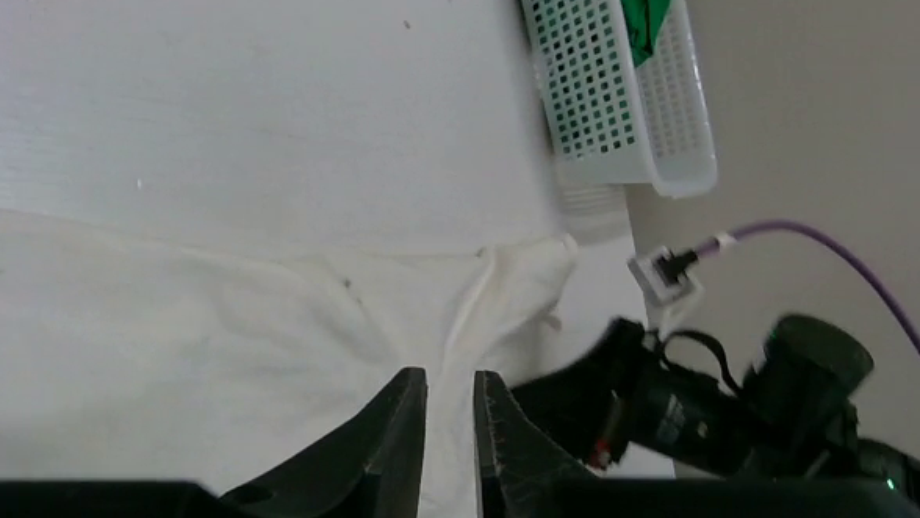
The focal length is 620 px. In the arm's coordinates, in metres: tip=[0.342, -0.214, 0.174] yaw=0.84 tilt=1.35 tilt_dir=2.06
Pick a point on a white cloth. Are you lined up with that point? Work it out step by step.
White cloth: at (146, 359)
Going straight down, the gripper lands at: (110, 420)
Error right in the picture ≈ 0.010 m
Error up in the picture ≈ 0.026 m
Picture right, in the arm's axes = (cos(yaw), sin(yaw)) = (cos(0.84), sin(0.84)) = (0.667, 0.745)
Picture up, in the arm's axes = (-sin(yaw), cos(yaw)) = (-0.745, 0.667)
Move = error right × picture right + error up × picture up = 0.010 × (0.667, 0.745) + 0.026 × (-0.745, 0.667) = (-0.013, 0.025) m
Target = tip + move = (0.342, -0.214) + (-0.013, 0.025) = (0.329, -0.189) m
Length of the move = √((-0.013)² + 0.025²) = 0.028 m
Lined up (within 0.02 m)? 0.028 ≥ 0.02, so no
